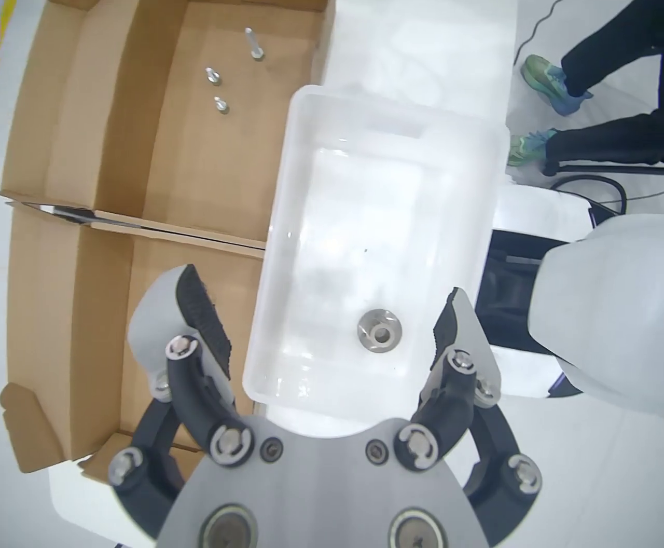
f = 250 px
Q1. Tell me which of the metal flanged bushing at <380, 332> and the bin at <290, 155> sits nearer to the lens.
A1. the bin

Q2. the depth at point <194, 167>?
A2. 31.8 centimeters

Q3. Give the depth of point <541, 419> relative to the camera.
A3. 101.3 centimeters

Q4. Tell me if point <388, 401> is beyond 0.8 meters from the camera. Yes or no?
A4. no

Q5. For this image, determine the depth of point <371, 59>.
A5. 30.1 centimeters

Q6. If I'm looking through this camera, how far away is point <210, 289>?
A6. 32.6 centimeters

